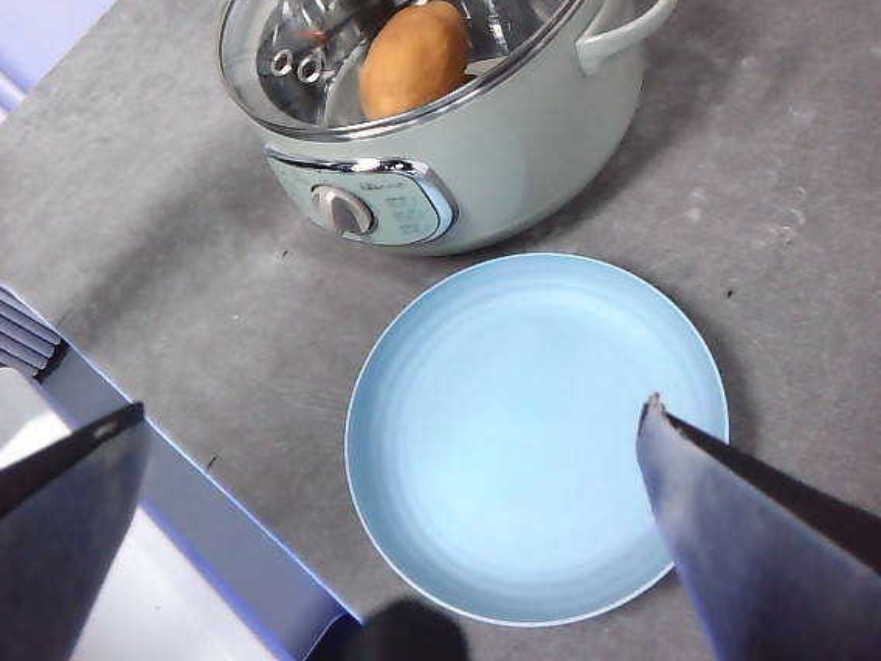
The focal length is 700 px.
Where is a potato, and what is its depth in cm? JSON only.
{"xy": [414, 59], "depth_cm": 42.5}
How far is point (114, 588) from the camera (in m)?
0.452
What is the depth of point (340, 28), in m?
0.502
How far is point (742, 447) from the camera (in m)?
0.342
